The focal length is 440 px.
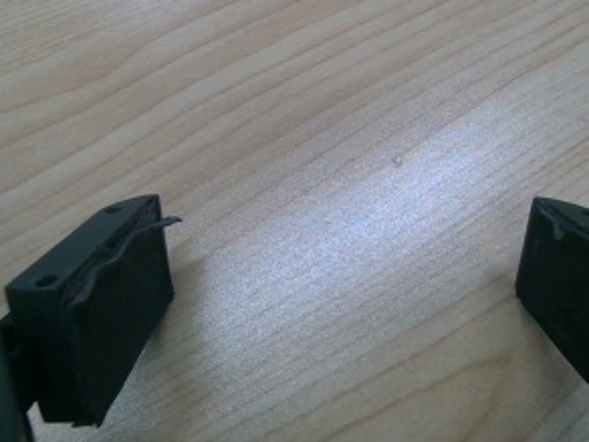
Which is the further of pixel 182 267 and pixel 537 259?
pixel 182 267

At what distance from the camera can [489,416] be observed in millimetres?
90

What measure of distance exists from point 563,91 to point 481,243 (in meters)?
0.059

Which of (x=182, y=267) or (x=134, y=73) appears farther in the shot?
(x=134, y=73)

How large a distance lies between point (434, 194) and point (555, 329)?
45 millimetres

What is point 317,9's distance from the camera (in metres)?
0.143

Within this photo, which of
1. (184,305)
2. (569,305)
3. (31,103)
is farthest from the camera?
(31,103)

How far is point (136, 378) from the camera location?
0.314 feet

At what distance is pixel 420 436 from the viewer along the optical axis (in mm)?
88

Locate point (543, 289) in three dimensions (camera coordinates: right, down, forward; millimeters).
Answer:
(49, 13, 83)

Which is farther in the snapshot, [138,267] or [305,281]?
[305,281]

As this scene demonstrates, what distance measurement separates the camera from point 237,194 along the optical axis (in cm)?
11.4

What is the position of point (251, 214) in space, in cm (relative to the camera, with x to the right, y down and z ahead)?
(-1.1, -0.2, 11.2)

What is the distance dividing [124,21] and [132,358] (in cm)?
11.1

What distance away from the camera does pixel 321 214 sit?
111mm

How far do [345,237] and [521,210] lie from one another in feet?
0.152

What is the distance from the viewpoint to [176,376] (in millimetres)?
96

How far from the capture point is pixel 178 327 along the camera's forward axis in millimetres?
100

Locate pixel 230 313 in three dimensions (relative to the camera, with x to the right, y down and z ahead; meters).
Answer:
(-0.014, 0.021, 0.101)

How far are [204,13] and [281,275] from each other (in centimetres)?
9.2

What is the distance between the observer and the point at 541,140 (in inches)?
4.69

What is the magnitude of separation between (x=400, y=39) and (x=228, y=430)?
12.0 cm

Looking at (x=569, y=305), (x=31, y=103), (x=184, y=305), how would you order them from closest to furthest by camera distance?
1. (x=569, y=305)
2. (x=184, y=305)
3. (x=31, y=103)
